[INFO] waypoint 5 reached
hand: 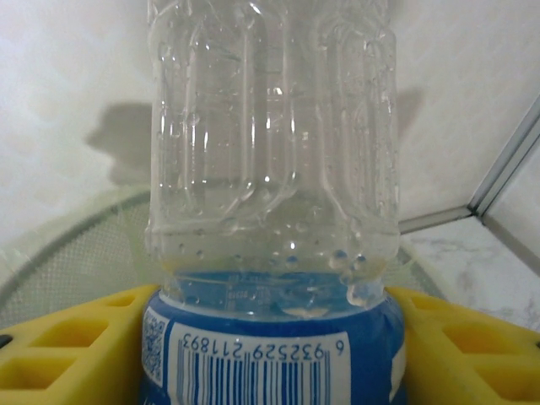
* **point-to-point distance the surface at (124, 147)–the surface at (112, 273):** 180 millimetres.
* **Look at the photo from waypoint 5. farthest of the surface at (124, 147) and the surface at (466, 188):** The surface at (466, 188).
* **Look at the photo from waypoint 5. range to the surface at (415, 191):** 614 millimetres.
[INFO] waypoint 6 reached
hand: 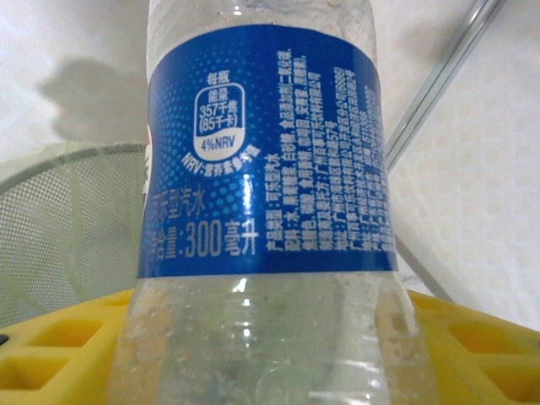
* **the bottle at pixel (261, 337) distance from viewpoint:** 46 millimetres.
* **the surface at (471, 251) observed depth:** 679 millimetres.
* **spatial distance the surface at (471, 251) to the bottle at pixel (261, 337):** 765 millimetres.
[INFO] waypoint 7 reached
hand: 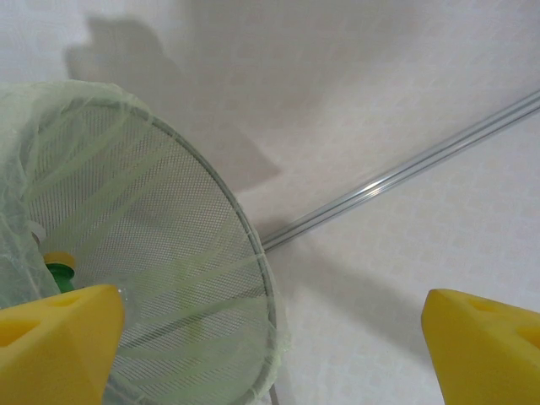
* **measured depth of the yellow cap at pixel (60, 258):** 330 millimetres.
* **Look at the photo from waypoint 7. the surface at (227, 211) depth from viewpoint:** 390 millimetres.
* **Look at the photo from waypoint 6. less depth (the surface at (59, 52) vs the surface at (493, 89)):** The surface at (59, 52).
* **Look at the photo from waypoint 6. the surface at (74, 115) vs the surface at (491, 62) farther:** The surface at (491, 62).
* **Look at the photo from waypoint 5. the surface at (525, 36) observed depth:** 451 millimetres.
